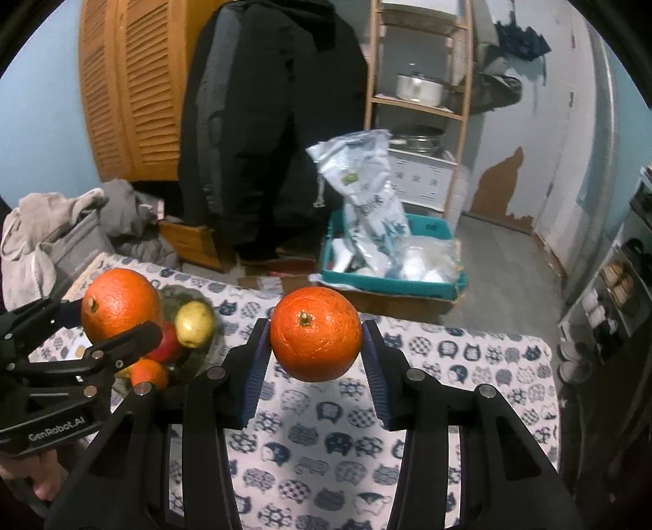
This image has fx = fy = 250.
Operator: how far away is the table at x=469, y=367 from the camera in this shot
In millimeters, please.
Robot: 350 mm.
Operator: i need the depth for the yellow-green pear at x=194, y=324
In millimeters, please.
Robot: 343 mm.
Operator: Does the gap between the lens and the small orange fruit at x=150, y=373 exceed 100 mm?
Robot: Yep.
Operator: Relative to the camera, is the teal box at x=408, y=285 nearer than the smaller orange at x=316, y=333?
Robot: Nope.
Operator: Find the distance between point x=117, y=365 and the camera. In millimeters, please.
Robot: 91 mm.
